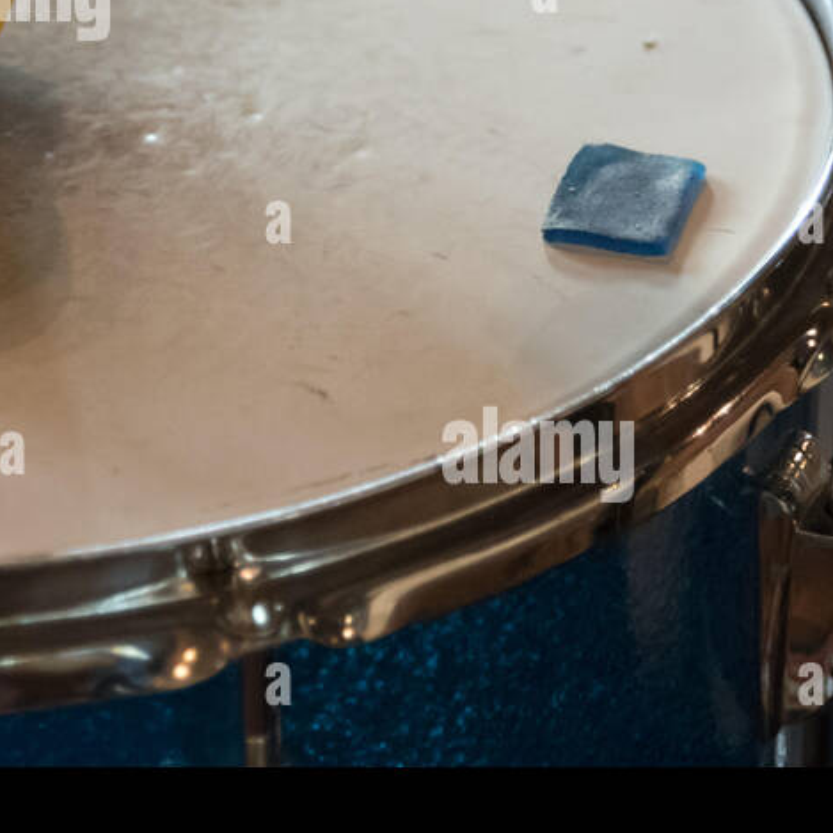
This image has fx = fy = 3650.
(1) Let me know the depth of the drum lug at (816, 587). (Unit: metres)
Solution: 0.671 m or so.
